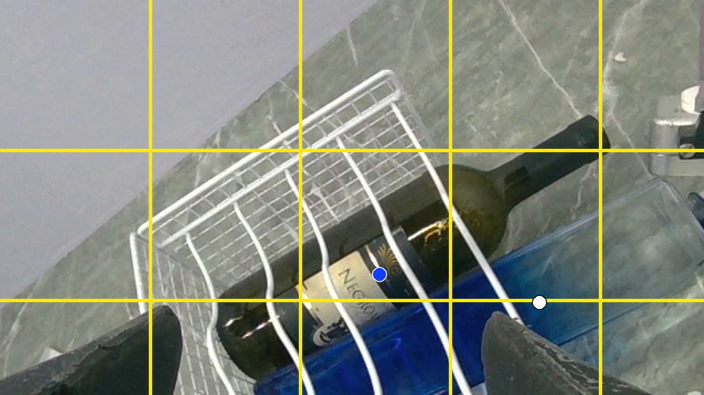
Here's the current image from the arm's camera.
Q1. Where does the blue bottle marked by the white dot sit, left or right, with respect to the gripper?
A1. right

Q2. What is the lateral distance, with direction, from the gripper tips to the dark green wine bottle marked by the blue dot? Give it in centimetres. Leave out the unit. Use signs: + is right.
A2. 2

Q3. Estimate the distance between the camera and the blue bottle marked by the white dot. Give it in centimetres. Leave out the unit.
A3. 32

